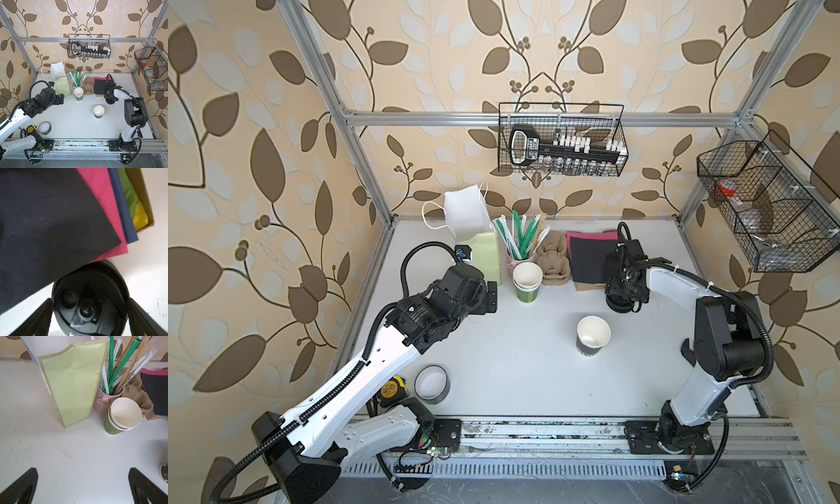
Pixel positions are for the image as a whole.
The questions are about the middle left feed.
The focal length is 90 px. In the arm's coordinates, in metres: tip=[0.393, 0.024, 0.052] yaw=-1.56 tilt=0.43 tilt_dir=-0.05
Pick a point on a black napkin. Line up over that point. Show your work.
Black napkin: at (25, 226)
Where the gripper would land: (88, 303)
Offset right in the image: about -0.043 m
Offset up in the image: about 0.066 m
Image right, in the arm's axes = (cos(yaw), sin(yaw)) = (cos(-1.56), sin(-1.56)) = (0.011, -1.000)
Image up, in the arm's axes = (-sin(yaw), cos(yaw)) = (1.000, 0.011)
Move = offset right * image right + offset up * image up = -0.043 * (0.011, -1.000) + 0.066 * (1.000, 0.011) = (0.066, 0.044) m
Target = tip + move = (0.393, 0.024) + (0.066, 0.044) = (0.459, 0.068) m
Distance to move = sqrt(0.066^2 + 0.044^2) = 0.079 m
Lined up to begin with (within 0.02 m)? 0.079 >= 0.02, so no
